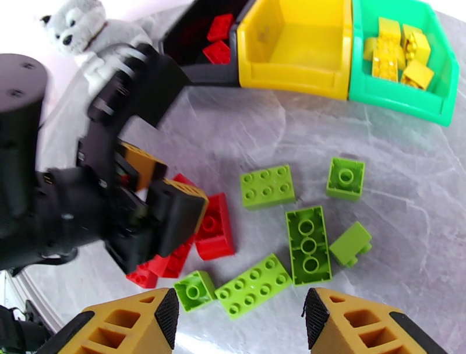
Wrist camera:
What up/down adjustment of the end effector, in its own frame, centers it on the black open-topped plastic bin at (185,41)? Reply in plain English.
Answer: The black open-topped plastic bin at (185,41) is 12.0 centimetres up.
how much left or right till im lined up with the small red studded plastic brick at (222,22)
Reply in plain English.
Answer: Best guess: 3.1 centimetres to the left.
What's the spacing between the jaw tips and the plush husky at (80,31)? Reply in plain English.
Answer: Roughly 40.6 centimetres.
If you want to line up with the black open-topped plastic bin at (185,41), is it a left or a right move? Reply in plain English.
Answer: Going by the photo, left.
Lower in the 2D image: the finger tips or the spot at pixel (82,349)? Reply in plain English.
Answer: In the 2D image, the spot at pixel (82,349) appears lower than the finger tips.
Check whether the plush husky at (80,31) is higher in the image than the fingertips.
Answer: Yes.
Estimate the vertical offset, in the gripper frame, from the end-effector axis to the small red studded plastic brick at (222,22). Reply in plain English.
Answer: For the arm to point straight at the small red studded plastic brick at (222,22), its up/down shift in the gripper's frame is 15.2 centimetres up.
